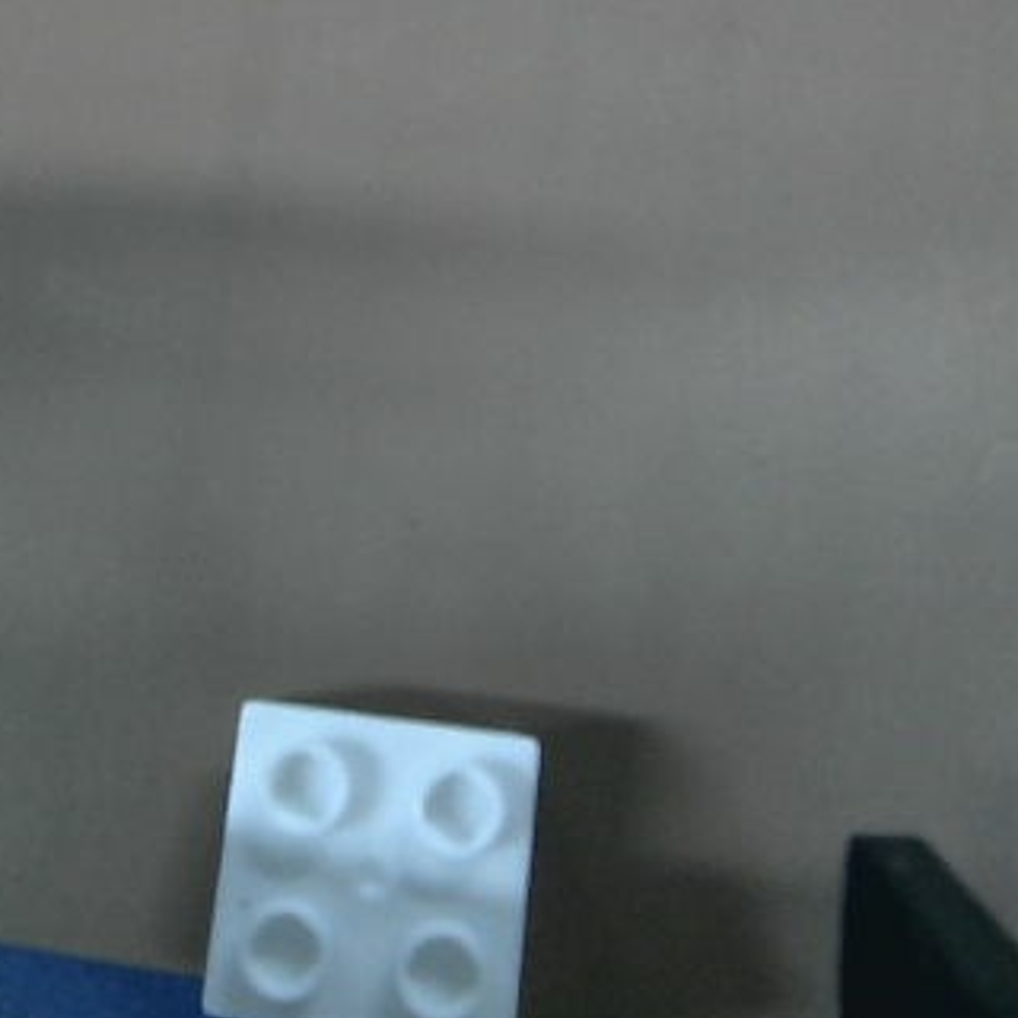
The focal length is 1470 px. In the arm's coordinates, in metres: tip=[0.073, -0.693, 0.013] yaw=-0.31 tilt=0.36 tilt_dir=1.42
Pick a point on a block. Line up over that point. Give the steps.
Block: pixel (370, 901)
Spot straight below the gripper: (405, 862)
Gap right in the picture ≈ -0.004 m
Gap up in the picture ≈ -0.003 m
Picture right, in the arm's axes = (cos(yaw), sin(yaw)) = (cos(-0.31), sin(-0.31)) = (0.952, -0.305)
Picture up, in the arm's axes = (-sin(yaw), cos(yaw)) = (0.305, 0.952)
Move = gap right × picture right + gap up × picture up = -0.004 × (0.952, -0.305) + (-0.003) × (0.305, 0.952) = (-0.005, -0.002) m
New position = tip + move = (0.073, -0.693) + (-0.005, -0.002) = (0.068, -0.695) m
Length of the move = √((-0.005)² + (-0.002)²) = 0.005 m
Lined up before the move (within 0.02 m)? 0.005 < 0.02, so yes
